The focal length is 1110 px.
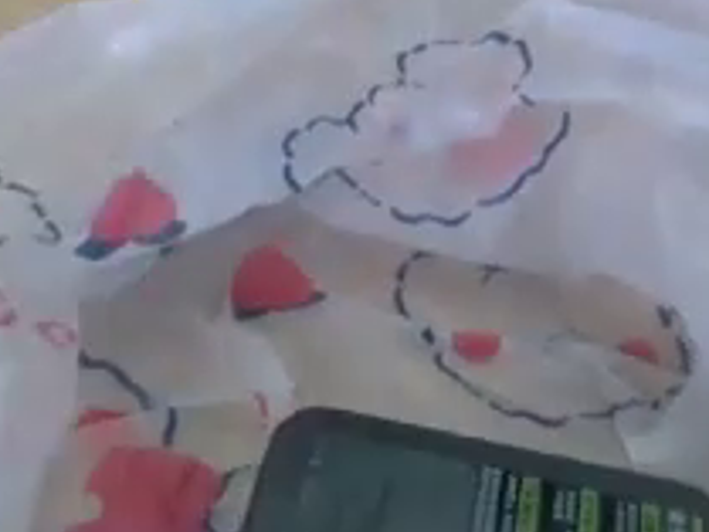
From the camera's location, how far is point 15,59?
252mm

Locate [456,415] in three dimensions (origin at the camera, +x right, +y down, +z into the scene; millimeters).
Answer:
(25, 38, 284)

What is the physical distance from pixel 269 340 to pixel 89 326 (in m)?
0.048

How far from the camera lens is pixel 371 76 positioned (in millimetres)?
289

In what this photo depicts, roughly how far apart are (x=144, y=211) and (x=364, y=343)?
0.069 metres

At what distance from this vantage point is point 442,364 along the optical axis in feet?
0.972

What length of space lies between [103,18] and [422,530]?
0.137 m

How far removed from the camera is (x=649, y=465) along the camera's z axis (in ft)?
0.903

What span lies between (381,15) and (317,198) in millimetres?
52

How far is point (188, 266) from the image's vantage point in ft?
0.946

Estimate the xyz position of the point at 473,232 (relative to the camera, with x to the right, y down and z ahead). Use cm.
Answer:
(3.2, -1.0, 30.7)

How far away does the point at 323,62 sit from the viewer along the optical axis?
282 millimetres

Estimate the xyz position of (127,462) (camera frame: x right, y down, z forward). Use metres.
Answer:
(-0.055, 0.047, 0.266)

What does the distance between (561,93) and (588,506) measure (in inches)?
4.30

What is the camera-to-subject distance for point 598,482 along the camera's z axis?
234mm

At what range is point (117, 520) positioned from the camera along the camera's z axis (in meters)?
0.257

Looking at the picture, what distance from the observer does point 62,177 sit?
267 mm
